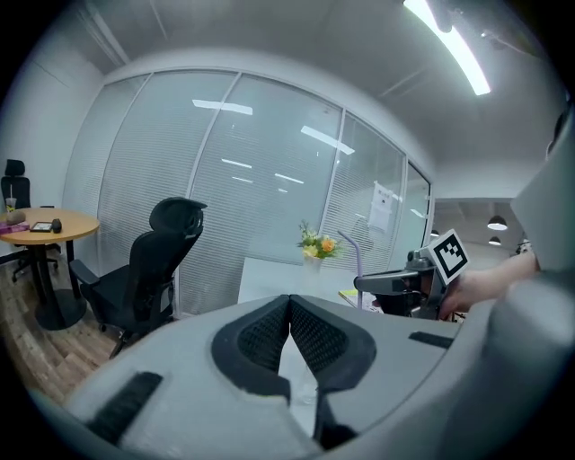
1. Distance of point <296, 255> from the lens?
113.0 centimetres
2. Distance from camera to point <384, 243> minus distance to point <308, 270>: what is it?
92.9 centimetres
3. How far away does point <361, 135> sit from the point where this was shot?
119.9 centimetres
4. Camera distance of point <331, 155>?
112.3 centimetres
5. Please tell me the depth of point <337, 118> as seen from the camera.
110.9 centimetres
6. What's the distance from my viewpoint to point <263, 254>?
106.2 centimetres
